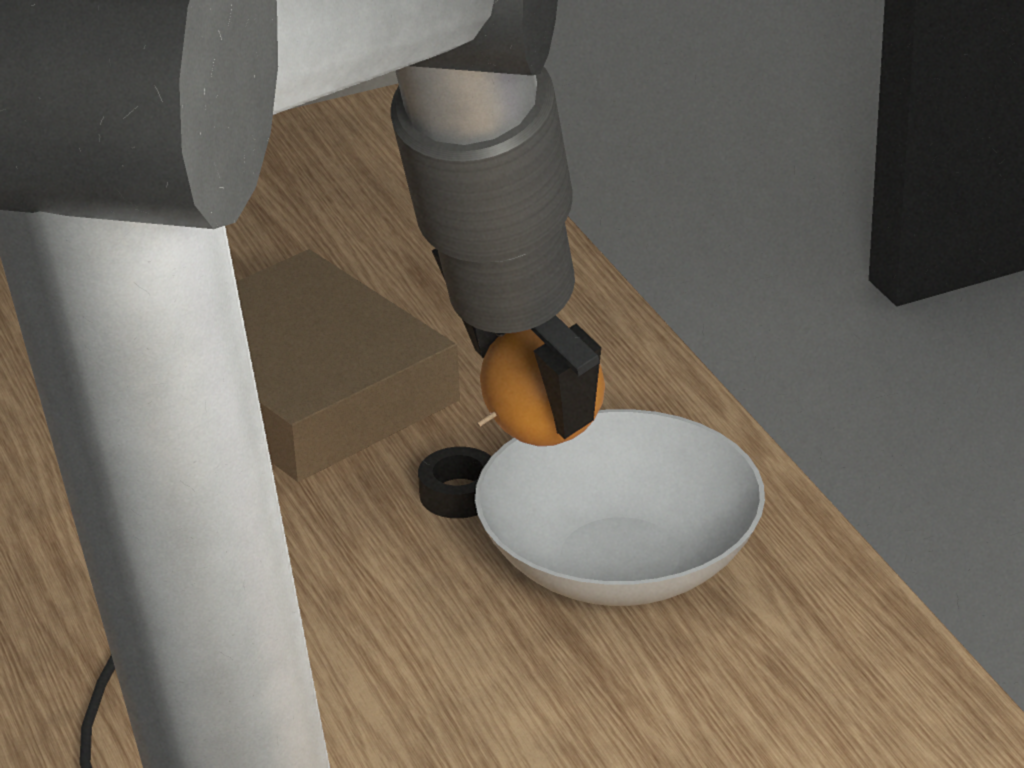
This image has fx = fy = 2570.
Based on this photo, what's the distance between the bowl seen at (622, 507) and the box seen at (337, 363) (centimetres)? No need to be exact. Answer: About 21 cm.
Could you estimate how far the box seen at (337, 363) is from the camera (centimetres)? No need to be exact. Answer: About 167 cm from the camera.
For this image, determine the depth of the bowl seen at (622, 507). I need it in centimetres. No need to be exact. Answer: The bowl seen at (622, 507) sits about 160 cm away.
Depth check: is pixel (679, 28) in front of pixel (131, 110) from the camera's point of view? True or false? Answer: False
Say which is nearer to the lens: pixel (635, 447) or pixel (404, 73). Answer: Pixel (404, 73).
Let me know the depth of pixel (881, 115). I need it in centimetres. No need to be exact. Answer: Looks like 310 cm.
